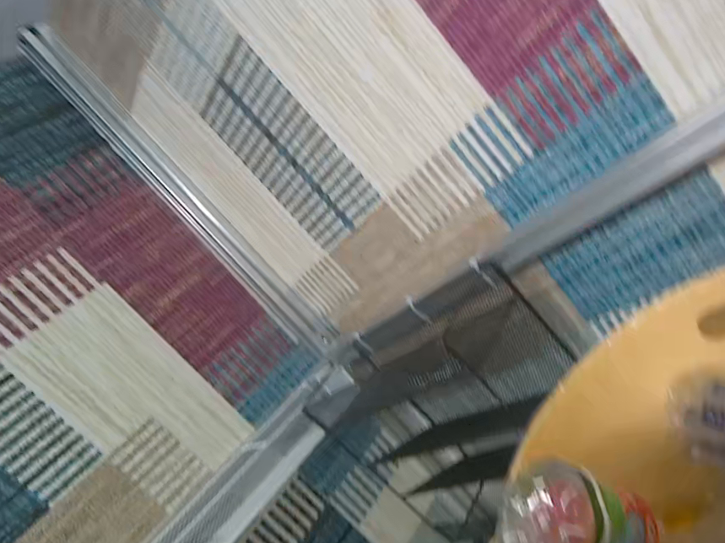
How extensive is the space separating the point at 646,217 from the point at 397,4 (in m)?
0.295

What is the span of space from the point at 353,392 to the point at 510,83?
43.4 centimetres

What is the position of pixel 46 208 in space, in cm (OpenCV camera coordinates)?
(-37.4, -6.8, 86.3)

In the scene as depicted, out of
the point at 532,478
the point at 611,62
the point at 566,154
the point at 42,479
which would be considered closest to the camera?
the point at 532,478

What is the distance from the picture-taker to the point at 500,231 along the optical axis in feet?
2.058

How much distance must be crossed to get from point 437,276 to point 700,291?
0.376 m

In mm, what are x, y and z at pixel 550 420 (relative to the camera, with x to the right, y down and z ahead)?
(149, 111, 425)

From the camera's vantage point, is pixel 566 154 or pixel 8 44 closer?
pixel 566 154

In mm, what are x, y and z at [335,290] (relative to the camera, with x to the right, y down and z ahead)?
(-28, 29, 876)

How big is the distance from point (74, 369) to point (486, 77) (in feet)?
1.959

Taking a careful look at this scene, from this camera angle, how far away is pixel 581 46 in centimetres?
46.0

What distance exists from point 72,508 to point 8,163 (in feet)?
1.330

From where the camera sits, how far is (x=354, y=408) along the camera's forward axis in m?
0.763

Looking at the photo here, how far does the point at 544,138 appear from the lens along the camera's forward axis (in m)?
0.528

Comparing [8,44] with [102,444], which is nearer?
[102,444]

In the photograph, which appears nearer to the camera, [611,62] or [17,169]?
[611,62]

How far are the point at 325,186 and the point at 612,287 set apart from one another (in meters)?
0.373

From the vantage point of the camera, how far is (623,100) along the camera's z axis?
46.0 centimetres

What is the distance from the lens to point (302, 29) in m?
0.634

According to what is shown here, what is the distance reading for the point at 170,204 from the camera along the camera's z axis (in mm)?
936

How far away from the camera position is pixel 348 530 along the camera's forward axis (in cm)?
87.0

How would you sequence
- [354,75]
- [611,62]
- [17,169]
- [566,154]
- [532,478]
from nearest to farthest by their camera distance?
[532,478], [611,62], [566,154], [354,75], [17,169]

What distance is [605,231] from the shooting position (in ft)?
1.794
